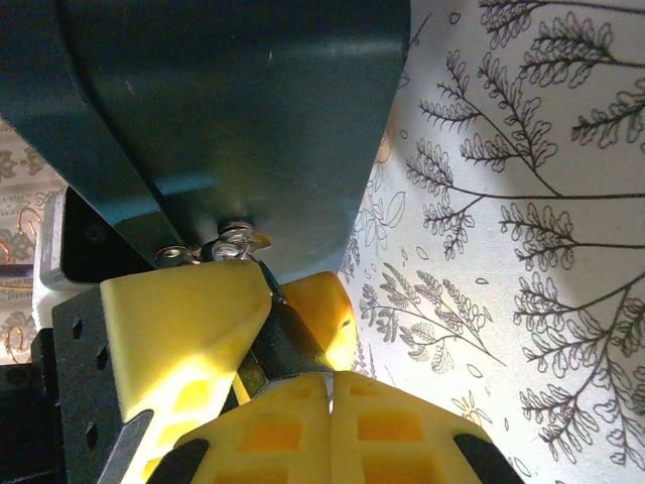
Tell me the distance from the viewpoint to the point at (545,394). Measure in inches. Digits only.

3.2

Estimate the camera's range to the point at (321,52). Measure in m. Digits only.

0.066

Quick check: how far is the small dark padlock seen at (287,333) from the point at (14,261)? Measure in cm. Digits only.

76.6

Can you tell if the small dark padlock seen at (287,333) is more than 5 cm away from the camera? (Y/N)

Y.

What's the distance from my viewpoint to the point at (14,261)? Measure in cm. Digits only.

66.2

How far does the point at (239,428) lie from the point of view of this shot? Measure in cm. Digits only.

6.7

